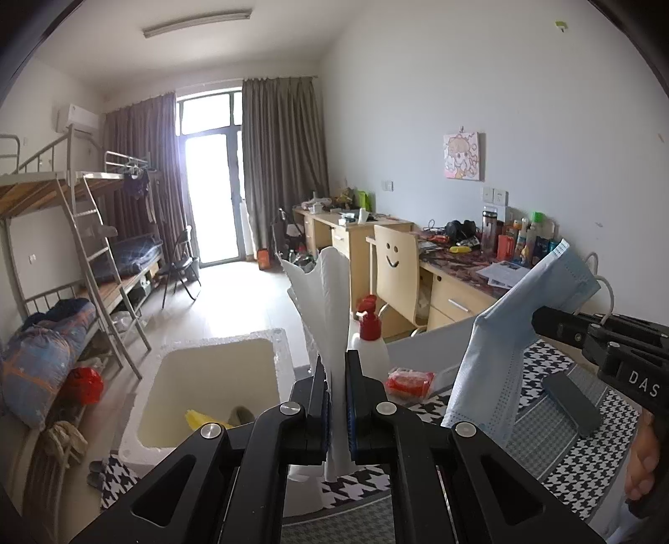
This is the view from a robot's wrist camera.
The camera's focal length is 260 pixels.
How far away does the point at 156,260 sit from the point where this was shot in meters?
Depth: 2.65 metres.

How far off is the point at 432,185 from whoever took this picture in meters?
That's 1.60 metres.

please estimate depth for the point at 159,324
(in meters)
Roughly 2.03 metres.

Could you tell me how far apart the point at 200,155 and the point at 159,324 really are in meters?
Estimated: 2.43 metres.

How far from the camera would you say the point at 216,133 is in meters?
Maybe 2.87 metres.

